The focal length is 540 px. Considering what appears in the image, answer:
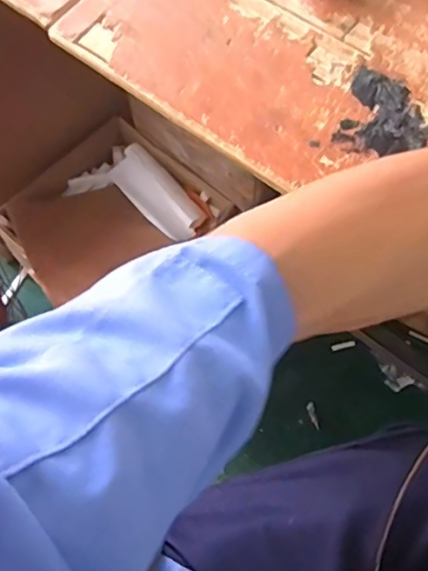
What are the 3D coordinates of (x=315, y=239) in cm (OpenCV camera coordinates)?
(4.5, -2.1, 24.2)

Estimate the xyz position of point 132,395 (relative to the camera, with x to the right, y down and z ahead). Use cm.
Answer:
(-2.7, 3.6, 17.8)

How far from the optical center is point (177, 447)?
191 mm

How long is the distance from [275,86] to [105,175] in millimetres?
572

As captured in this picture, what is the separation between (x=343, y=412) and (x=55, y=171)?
0.759 m

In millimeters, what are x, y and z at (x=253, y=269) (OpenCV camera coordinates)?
(17, -7, 232)

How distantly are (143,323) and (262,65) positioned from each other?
403 millimetres

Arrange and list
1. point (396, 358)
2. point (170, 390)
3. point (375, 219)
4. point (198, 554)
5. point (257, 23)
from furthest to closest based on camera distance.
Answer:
point (396, 358)
point (257, 23)
point (198, 554)
point (375, 219)
point (170, 390)

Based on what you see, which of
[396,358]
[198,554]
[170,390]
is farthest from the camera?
[396,358]

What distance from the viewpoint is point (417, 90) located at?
20.06 inches

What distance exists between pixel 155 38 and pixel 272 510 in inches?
18.62

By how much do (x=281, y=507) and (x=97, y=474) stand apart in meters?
0.390

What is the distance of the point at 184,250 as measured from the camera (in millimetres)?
241

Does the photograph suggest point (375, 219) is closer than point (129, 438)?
No

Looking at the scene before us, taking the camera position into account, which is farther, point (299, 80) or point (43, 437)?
point (299, 80)

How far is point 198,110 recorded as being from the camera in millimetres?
512

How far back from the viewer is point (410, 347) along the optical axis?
1185 millimetres

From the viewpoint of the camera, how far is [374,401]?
116.0cm

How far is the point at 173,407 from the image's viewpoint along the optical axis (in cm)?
18.6

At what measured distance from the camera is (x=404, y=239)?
245 mm

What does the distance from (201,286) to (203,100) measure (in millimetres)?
336

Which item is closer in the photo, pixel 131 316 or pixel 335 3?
pixel 131 316

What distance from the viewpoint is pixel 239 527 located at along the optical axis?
502 mm
